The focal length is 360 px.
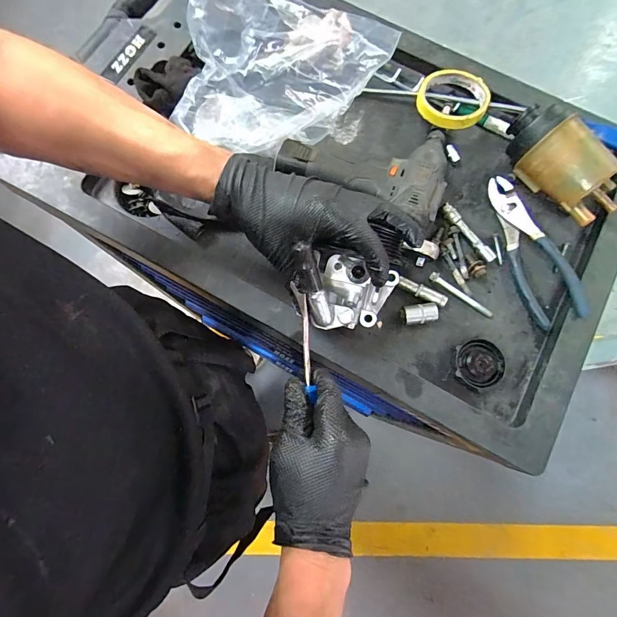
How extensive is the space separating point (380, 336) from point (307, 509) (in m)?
0.225

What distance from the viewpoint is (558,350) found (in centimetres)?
42.3

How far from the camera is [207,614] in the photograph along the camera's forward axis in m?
1.150

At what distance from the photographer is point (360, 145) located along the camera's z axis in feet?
1.651

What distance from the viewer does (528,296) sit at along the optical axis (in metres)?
0.446

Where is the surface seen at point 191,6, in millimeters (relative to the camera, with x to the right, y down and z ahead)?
(-114, -295, 357)

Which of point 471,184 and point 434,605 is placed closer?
point 471,184

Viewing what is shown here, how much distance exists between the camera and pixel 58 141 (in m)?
0.293

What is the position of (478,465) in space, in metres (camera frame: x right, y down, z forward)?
(0.584, 0.539, 1.252)

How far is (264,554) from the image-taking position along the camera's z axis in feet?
3.999

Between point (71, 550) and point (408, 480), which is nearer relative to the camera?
point (71, 550)

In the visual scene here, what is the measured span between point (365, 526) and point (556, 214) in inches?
45.26

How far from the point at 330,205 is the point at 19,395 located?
0.802ft

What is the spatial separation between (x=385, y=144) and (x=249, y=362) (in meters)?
0.348

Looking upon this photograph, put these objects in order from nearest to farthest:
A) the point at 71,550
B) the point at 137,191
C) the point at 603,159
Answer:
1. the point at 71,550
2. the point at 603,159
3. the point at 137,191

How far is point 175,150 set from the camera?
298 mm

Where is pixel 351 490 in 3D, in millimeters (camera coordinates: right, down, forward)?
(33, 139, 279)

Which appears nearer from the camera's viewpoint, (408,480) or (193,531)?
(193,531)

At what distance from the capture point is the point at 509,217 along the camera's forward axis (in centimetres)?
46.7

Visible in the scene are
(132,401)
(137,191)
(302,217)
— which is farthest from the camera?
(137,191)

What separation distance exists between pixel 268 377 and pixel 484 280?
93.3 centimetres

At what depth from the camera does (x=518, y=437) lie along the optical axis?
1.292ft

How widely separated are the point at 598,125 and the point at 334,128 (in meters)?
0.338
